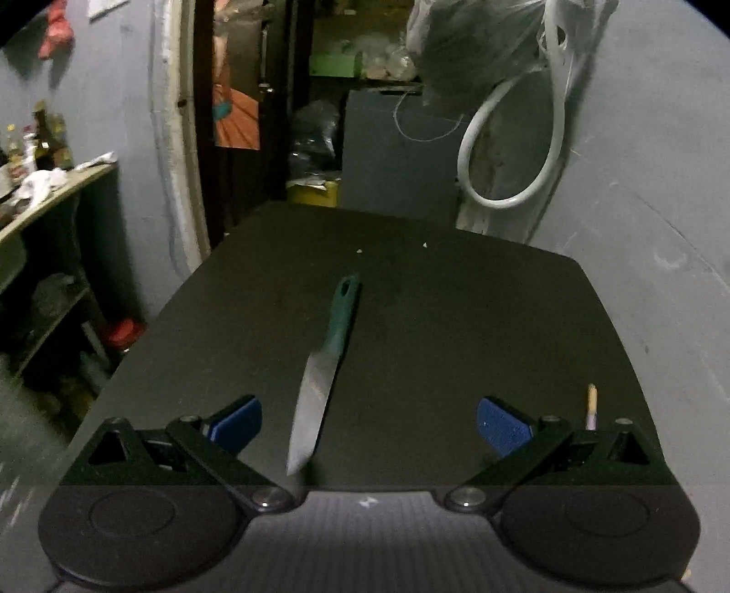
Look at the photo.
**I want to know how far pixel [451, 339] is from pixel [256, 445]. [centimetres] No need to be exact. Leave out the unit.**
19

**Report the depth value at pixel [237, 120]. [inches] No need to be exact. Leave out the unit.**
52

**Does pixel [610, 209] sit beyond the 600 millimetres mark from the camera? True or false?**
false

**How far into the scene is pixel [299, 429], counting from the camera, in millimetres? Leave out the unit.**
219

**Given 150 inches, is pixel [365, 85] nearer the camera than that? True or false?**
true

